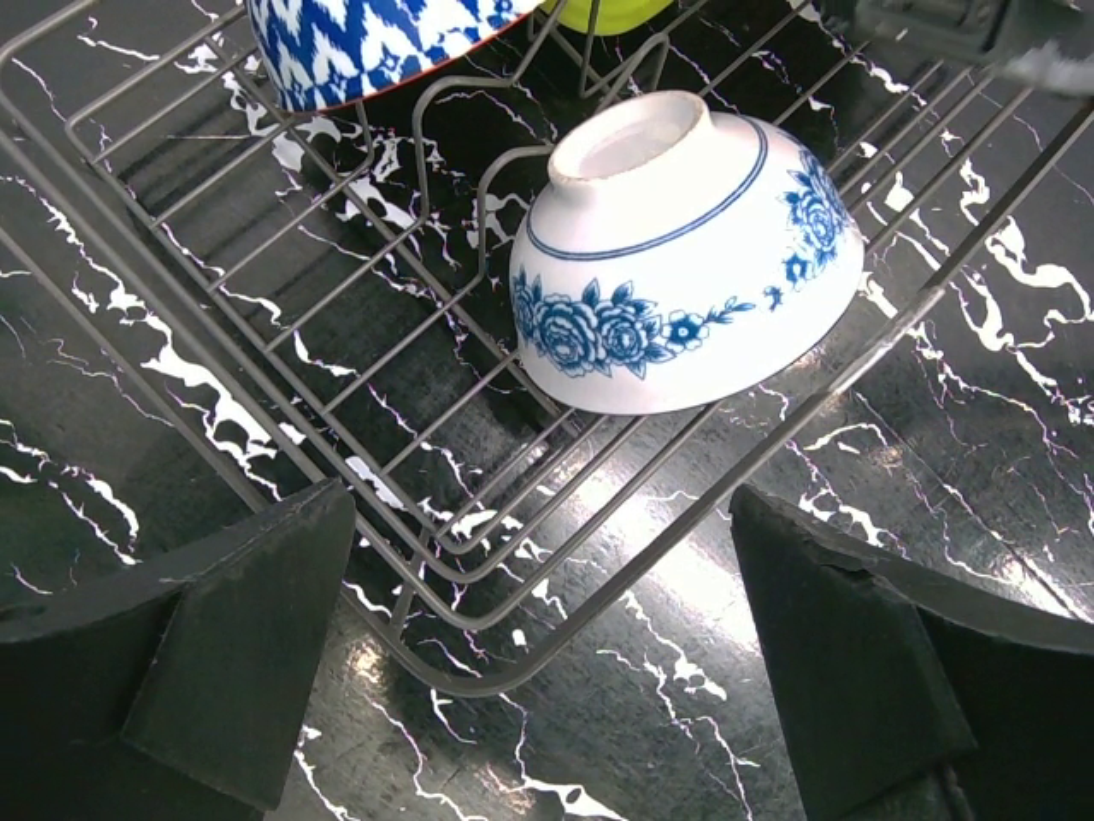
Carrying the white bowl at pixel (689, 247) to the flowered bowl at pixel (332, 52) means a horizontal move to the left in the frame.
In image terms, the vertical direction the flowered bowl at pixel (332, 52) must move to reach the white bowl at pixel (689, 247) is down.
